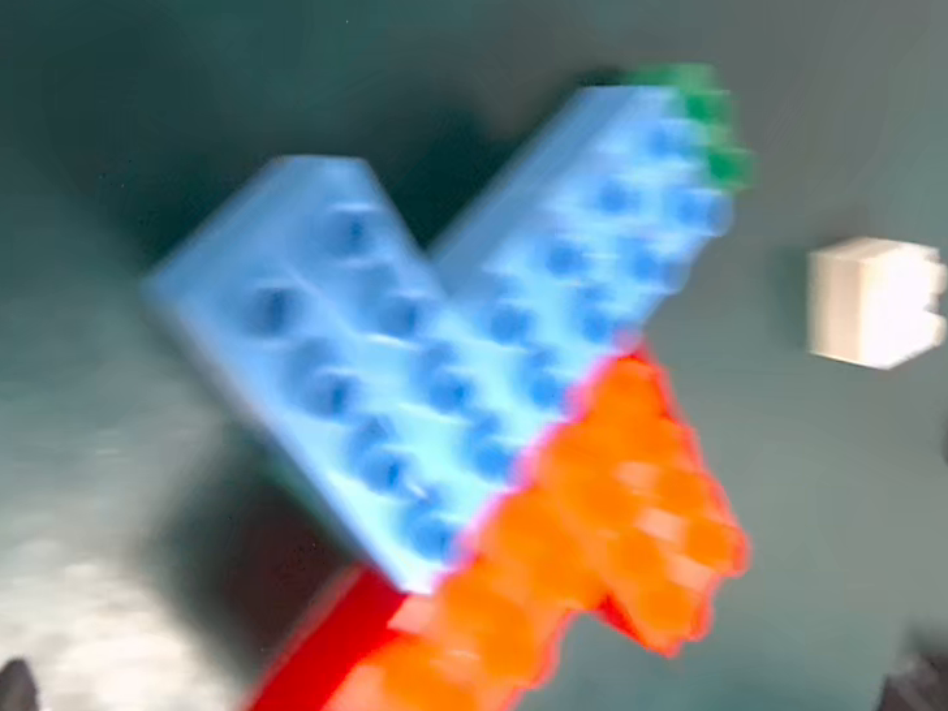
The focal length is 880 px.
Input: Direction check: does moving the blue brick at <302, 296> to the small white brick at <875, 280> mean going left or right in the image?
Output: right
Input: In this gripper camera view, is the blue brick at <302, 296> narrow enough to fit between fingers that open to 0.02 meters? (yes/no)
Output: no
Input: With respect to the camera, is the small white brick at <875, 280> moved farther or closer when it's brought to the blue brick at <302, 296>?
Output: closer
